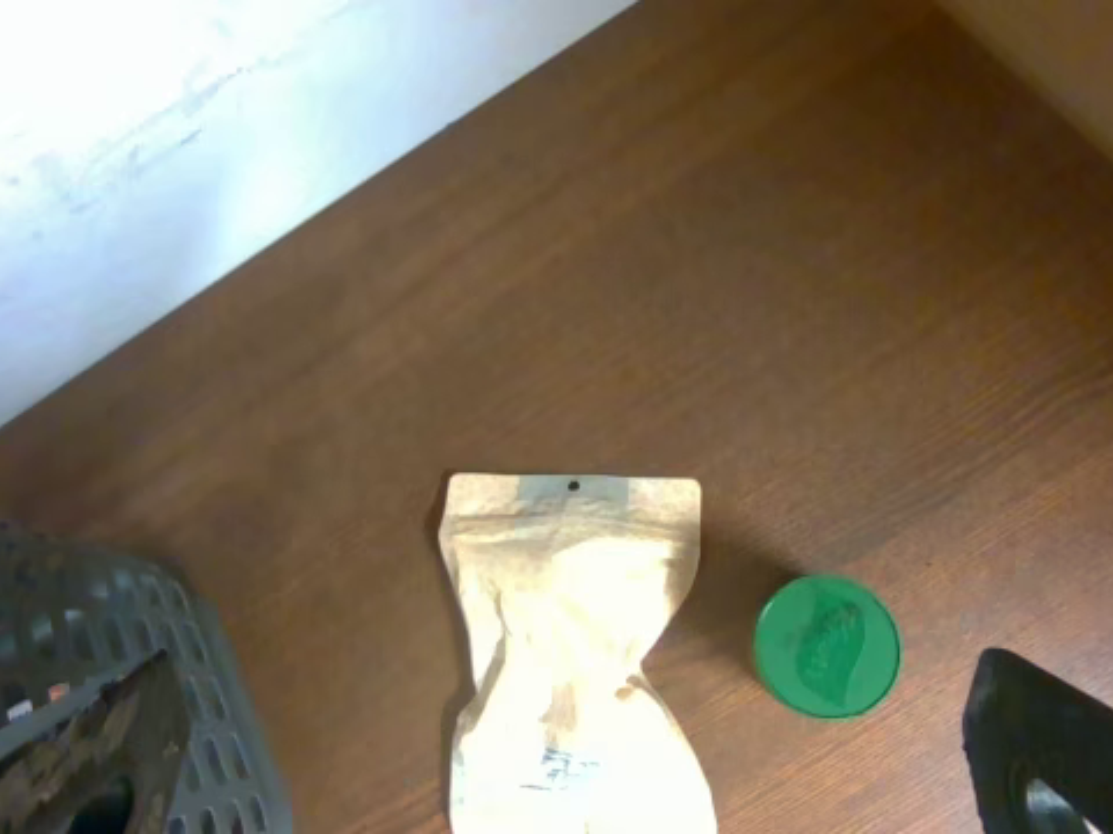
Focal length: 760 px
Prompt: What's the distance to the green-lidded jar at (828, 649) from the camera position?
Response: 0.347 meters.

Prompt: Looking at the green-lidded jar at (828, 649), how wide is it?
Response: My estimate is 0.065 meters.

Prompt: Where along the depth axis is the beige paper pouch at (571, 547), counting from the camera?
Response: About 0.430 meters.

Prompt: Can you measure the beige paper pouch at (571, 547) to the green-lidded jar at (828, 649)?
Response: Best guess: 0.150 meters.

